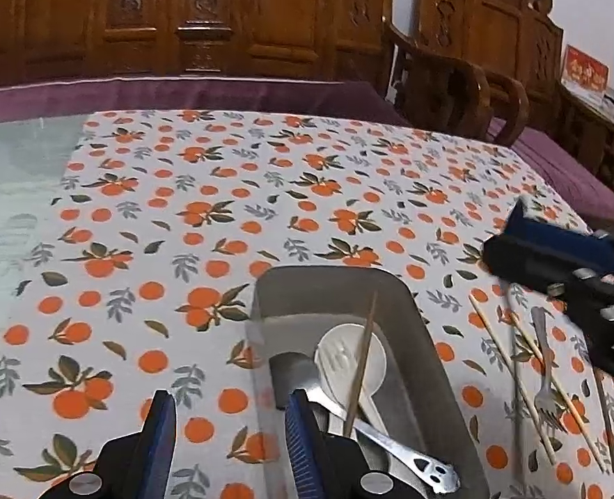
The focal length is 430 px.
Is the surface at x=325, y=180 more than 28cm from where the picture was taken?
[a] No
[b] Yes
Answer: b
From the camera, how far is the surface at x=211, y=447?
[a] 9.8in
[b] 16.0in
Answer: a
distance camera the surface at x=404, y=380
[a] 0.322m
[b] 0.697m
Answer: a
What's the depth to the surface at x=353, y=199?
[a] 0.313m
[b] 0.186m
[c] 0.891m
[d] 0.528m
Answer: d
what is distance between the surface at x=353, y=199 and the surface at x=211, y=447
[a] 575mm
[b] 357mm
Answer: b
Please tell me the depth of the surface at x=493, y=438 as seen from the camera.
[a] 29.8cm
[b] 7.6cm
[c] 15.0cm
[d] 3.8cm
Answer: a
